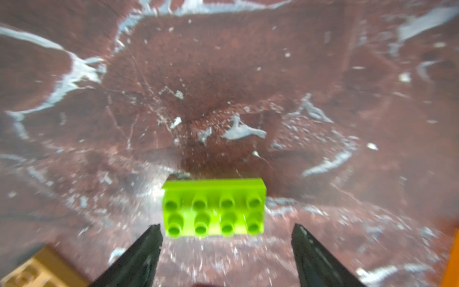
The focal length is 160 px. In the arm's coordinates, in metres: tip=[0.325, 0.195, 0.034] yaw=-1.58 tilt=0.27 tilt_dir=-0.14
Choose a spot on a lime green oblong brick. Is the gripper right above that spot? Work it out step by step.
Lime green oblong brick: at (213, 207)
Spot straight below the gripper: (226, 231)
Error right in the picture ≈ -0.008 m
Error up in the picture ≈ 0.013 m
Picture right, in the arm's axes = (cos(yaw), sin(yaw)) = (cos(-1.58), sin(-1.58)) = (-0.009, -1.000)
Picture up, in the arm's axes = (-sin(yaw), cos(yaw)) = (1.000, -0.009)
Move = error right * picture right + error up * picture up = -0.008 * (-0.009, -1.000) + 0.013 * (1.000, -0.009) = (0.013, 0.008) m
Target = tip + move = (0.325, 0.195) + (0.013, 0.008) = (0.338, 0.203) m
Length of the move = sqrt(0.013^2 + 0.008^2) = 0.015 m
Lined up (within 0.02 m)? 0.015 < 0.02, so yes
